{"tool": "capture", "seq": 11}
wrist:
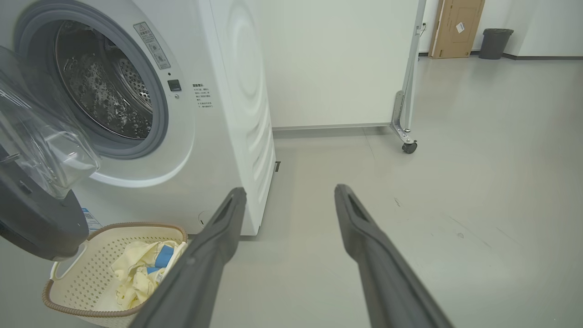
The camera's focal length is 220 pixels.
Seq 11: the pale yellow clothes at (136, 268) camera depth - 0.51 metres.
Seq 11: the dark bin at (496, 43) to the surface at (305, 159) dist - 2.92 metres.
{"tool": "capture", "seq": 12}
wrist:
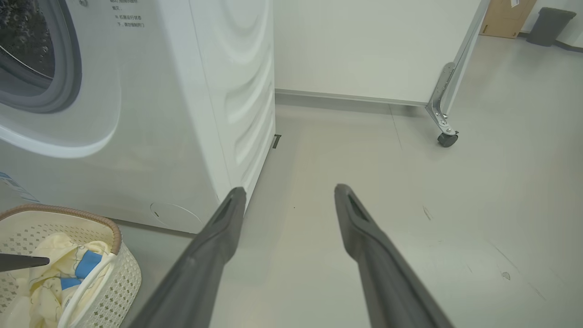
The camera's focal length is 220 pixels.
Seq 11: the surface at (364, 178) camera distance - 0.91 metres.
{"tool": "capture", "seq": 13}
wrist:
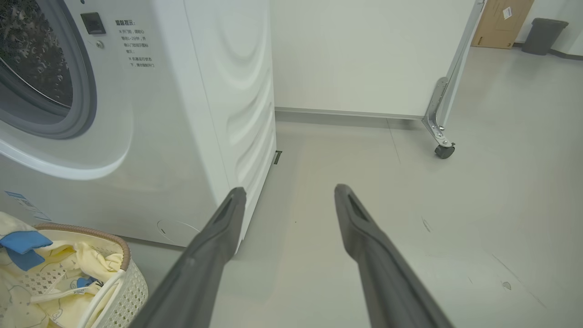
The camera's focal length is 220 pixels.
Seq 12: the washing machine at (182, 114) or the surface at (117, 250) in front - The washing machine at (182, 114).
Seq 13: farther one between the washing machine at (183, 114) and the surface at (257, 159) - The surface at (257, 159).
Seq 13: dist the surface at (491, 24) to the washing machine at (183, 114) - 3.05 metres.
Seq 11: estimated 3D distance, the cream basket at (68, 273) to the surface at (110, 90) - 0.48 metres.
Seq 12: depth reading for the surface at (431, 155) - 0.76 metres.
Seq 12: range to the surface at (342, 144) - 0.79 metres.
